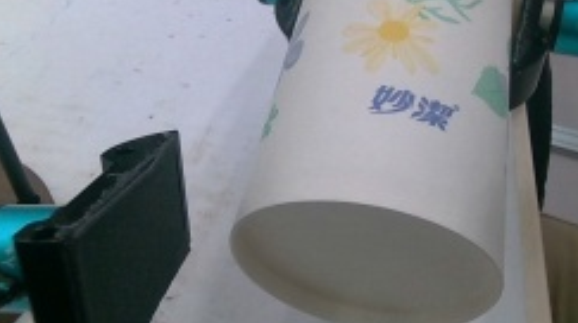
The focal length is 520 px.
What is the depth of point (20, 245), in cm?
6.5
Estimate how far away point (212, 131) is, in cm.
27.7
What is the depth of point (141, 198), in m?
0.082
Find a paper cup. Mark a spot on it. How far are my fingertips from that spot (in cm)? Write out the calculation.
Where the fingertips would meet: at (389, 188), depth ≈ 11.4 cm
Paper cup: at (367, 236), depth ≈ 9.9 cm
Forward = object depth - fingertip depth = 9.9 - 11.4 = -1.5 cm
Right of the fingertips ≈ -0.5 cm
Down from the fingertips ≈ 0.8 cm
Total distance = √(forward² + right² + down²) = √((-1.5)² + (-0.5)² + 0.8²) = 1.8 cm
